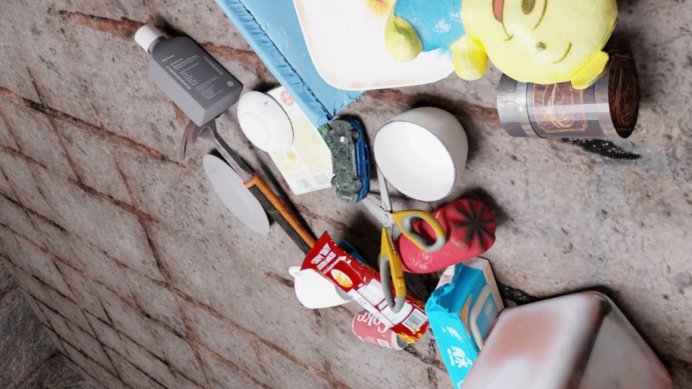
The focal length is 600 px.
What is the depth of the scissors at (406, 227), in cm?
80.0
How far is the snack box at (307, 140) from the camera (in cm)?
90.1
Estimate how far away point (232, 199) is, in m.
1.074
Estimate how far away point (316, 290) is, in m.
0.975
